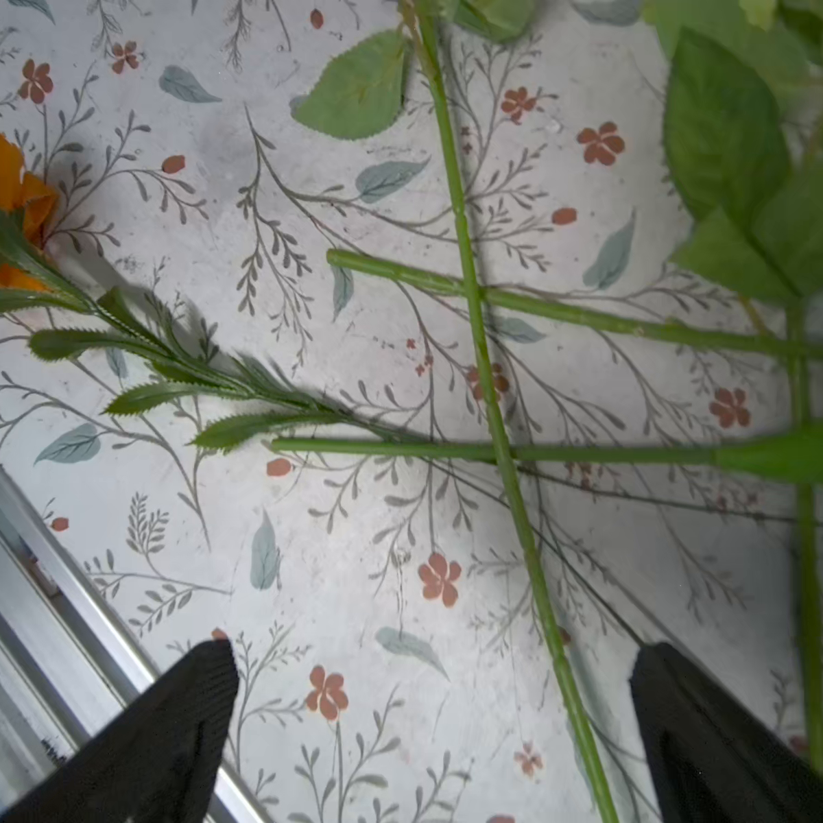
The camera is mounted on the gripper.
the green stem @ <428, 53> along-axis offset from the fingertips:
16 centimeters
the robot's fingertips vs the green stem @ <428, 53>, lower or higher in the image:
lower
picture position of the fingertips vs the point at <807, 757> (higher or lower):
higher
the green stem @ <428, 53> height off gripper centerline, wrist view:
up by 12 centimeters
